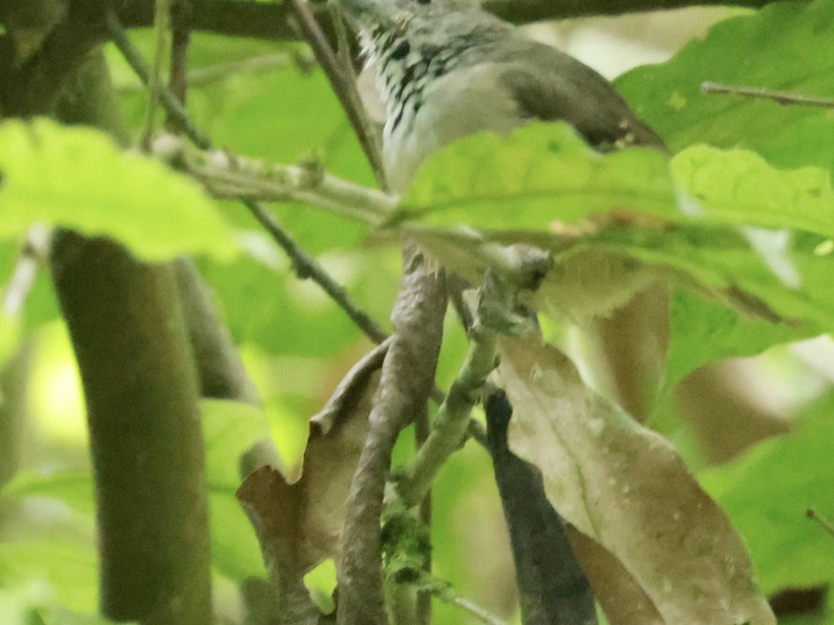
<question>How far is the surface at column 121, row 316 located from the thick branch @ column 384, row 432?</question>
<answer>about 15.7 centimetres</answer>
<question>How much distance separates the camera from the surface at column 727, row 164?</question>
<answer>about 37.3 centimetres</answer>
<question>What's the depth to the thick branch @ column 384, row 432?</question>
<answer>about 44.6 centimetres</answer>
<question>What is the depth value of the surface at column 149, row 338?</question>
<answer>about 58.0 centimetres</answer>
<question>what is distance between the surface at column 547, row 196 and the surface at column 727, row 164</question>
<answer>about 3.6 centimetres</answer>
